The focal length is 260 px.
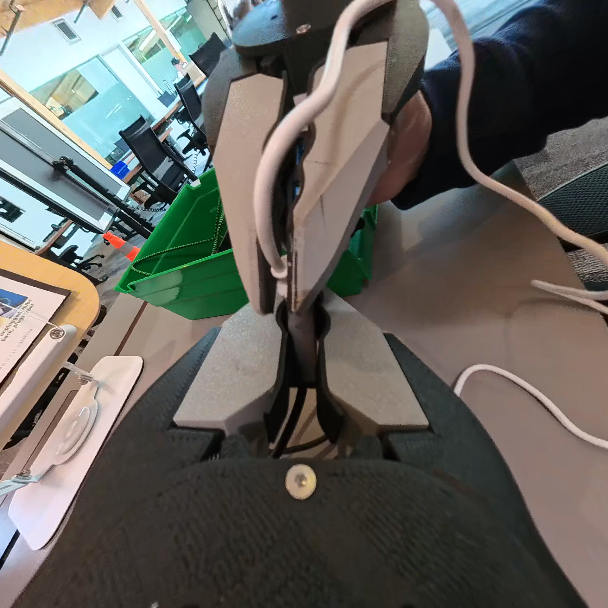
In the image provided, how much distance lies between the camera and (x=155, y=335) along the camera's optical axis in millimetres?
415

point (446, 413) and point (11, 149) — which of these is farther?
point (11, 149)

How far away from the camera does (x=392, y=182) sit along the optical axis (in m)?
0.17

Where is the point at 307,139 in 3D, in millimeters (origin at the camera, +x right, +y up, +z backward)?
(1, 54, -83)

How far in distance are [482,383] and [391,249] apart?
144 millimetres

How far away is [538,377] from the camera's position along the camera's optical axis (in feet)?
0.48

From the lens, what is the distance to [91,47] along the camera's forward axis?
4.98m

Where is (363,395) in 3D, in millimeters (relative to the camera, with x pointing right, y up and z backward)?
(16, -25, -71)

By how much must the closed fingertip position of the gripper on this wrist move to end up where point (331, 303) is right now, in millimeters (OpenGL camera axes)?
(12, -15, 44)

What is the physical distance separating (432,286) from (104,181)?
102.2 centimetres

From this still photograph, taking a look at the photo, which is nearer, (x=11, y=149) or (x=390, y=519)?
(x=390, y=519)

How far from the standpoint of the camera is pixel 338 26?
0.280ft

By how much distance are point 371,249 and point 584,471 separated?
193 millimetres

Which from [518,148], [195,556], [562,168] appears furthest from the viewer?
[562,168]

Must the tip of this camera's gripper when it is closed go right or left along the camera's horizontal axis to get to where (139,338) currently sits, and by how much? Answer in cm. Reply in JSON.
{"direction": "left", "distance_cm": 28.2}

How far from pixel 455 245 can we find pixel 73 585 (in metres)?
0.26

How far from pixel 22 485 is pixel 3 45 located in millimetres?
7661

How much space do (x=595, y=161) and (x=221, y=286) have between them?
4.973 ft

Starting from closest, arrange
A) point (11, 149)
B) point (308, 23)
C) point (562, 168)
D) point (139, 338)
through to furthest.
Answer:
point (308, 23), point (139, 338), point (11, 149), point (562, 168)

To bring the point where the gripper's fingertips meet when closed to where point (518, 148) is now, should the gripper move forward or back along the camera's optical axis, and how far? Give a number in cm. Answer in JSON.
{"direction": "forward", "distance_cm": 4.0}

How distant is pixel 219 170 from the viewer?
0.09 meters

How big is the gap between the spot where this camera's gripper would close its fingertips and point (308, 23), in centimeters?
10.9

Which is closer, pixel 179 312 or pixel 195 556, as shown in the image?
pixel 195 556

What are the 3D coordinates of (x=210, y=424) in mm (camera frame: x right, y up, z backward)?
(-23, -30, -64)

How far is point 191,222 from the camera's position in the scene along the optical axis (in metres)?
0.41

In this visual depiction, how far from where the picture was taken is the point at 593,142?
1.03 meters

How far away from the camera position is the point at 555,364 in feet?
0.48
